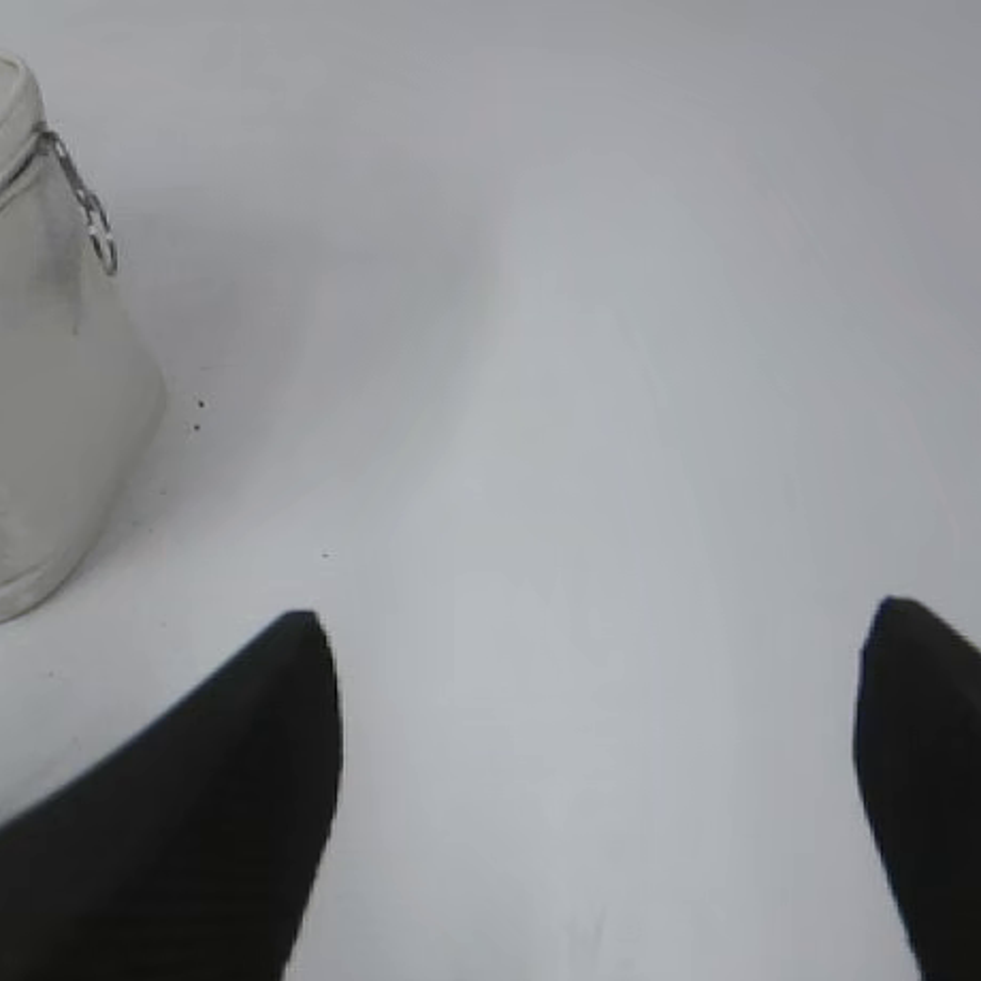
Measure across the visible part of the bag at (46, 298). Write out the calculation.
Physical size ≈ 16.0 cm
Edges: (46, 124), (46, 598)
Apparent size = 598 - 124 = 474 px
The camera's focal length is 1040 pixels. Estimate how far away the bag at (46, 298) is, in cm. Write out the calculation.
Distance from the camera = focal length × physical size / apparent size = 1040 × 16.0 / 474 = 35.1 cm
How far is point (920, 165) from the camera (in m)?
0.505
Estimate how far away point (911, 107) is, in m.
0.532
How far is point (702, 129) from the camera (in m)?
0.525
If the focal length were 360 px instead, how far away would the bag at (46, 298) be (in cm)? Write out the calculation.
Distance from the camera = focal length × physical size / apparent size = 360 × 16.0 / 474 = 12.2 cm
